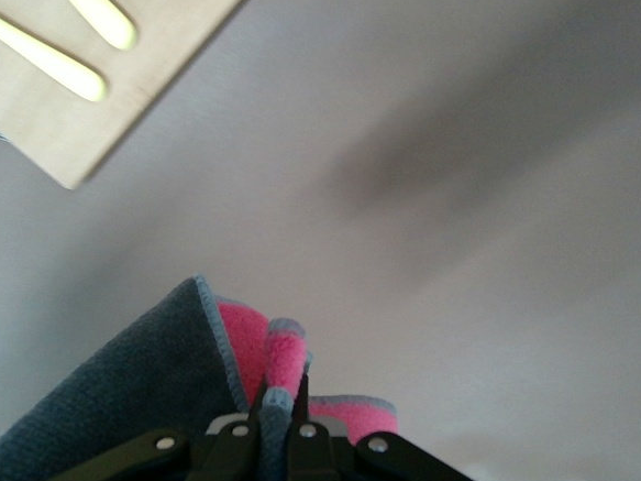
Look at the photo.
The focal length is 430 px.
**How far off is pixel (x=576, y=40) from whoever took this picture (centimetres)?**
Approx. 30.9 centimetres.

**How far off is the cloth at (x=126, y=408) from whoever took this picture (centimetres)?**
Approx. 13.3 centimetres.

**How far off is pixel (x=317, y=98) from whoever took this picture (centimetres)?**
Approx. 33.2 centimetres.

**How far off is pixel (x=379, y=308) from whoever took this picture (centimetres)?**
Approx. 41.7 centimetres.

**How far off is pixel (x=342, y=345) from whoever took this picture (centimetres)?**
Approx. 43.8 centimetres.

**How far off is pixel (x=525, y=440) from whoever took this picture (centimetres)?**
Approx. 49.1 centimetres.

